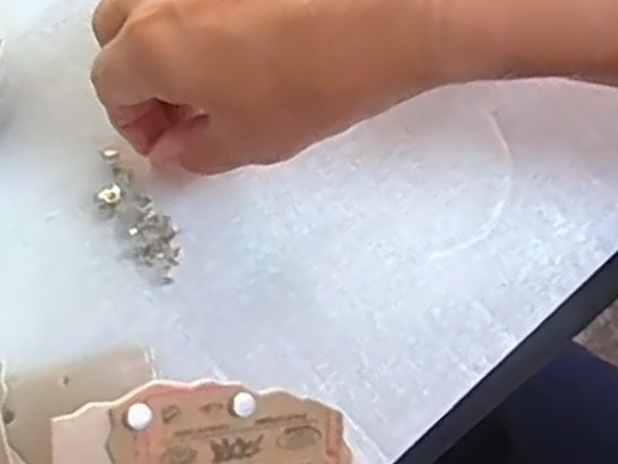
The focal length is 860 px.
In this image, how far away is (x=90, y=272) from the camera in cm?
33.5

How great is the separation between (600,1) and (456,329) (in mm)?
130

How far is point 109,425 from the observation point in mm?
230

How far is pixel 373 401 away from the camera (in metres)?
0.314

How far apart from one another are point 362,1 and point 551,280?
135 mm

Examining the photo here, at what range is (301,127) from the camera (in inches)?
10.59

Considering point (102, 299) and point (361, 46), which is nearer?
point (361, 46)

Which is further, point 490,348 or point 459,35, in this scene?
point 490,348

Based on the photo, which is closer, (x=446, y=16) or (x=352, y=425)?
(x=446, y=16)

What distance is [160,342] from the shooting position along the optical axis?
0.323 metres

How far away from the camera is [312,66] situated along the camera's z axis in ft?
0.835

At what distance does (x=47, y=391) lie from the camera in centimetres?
31.4

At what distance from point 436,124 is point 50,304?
0.166 metres

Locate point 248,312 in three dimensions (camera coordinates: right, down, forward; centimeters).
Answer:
(-2.3, 3.0, 32.4)

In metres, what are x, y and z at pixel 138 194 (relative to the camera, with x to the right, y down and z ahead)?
(-0.067, -0.015, 0.340)

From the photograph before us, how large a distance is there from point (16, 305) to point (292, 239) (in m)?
0.109

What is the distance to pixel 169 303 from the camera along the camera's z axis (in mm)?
326

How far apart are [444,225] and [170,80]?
12.2 centimetres

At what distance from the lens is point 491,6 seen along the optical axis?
0.784 ft

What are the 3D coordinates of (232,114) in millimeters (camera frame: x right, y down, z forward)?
(-24, -37, 273)

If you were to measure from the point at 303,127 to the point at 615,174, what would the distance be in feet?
0.447
